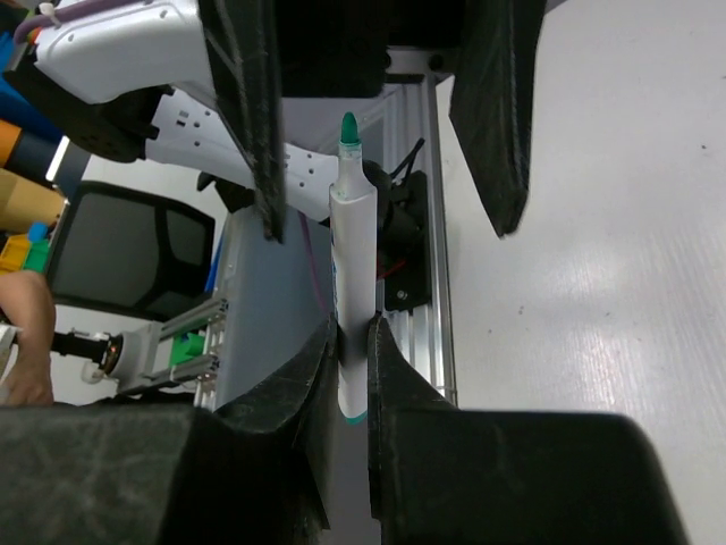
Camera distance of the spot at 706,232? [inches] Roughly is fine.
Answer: 15 inches
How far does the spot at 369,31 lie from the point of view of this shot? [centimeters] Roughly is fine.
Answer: 15 centimeters
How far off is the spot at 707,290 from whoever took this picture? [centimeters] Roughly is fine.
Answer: 36 centimeters
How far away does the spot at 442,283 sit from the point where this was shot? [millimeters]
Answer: 548 millimeters
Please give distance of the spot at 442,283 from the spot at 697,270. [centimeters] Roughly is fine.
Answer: 26 centimeters
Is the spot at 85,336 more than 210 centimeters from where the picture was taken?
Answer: no
